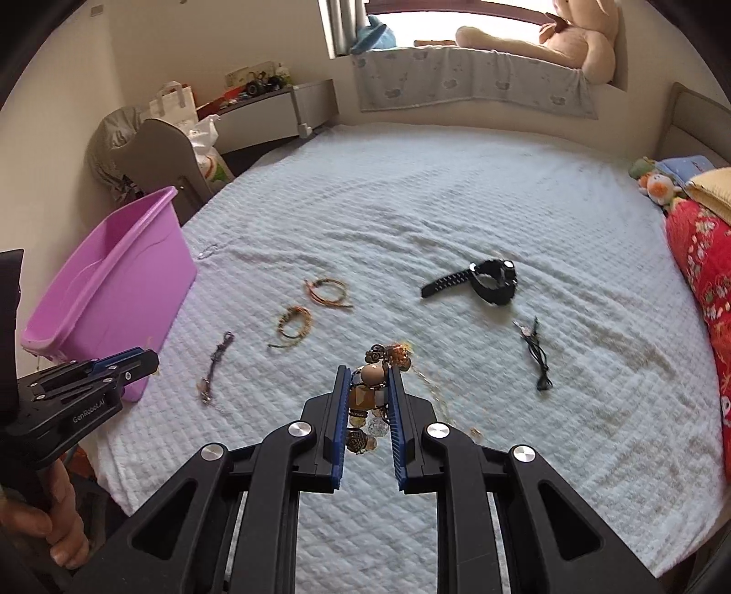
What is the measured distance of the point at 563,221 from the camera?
0.47 metres

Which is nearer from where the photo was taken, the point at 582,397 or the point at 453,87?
the point at 582,397

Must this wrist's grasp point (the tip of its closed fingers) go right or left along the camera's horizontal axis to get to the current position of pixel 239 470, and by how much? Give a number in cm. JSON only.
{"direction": "left", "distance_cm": 3.6}

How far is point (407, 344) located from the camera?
0.33 metres

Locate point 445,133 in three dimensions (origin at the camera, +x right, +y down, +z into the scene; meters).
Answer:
(0.308, -0.700, 0.909)

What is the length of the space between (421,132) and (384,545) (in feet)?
3.96

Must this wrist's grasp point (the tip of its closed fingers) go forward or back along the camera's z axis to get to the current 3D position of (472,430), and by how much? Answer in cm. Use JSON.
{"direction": "forward", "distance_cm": 12.4}

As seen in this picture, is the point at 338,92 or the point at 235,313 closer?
the point at 235,313

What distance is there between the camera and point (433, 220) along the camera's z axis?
1.634ft

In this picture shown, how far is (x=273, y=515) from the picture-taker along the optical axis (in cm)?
4.5

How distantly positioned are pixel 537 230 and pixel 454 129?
0.76m

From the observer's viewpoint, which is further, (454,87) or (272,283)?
(454,87)

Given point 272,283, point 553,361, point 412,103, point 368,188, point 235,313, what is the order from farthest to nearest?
point 412,103 → point 368,188 → point 272,283 → point 235,313 → point 553,361

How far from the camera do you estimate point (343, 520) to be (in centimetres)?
20.9

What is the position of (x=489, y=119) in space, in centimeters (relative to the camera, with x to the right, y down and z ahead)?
(56.0, -88.4, 97.8)

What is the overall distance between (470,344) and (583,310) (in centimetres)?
19.7

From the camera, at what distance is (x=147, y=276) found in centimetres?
33.8

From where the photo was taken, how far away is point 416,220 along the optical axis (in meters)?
0.50

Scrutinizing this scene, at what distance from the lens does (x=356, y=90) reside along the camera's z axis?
3.375 feet

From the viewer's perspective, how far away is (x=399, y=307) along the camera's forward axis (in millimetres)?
370

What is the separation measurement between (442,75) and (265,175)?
0.91m

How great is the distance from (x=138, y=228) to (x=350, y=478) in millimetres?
425

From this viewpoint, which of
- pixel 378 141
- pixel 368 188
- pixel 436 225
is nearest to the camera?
pixel 436 225

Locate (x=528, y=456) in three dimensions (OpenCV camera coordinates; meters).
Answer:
(0.044, 0.039, 0.060)

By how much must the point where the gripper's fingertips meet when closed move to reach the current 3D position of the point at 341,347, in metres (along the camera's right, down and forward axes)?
(-0.032, 0.006, 0.211)

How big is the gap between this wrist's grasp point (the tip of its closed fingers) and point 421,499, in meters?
0.17

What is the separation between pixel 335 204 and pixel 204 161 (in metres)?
0.64
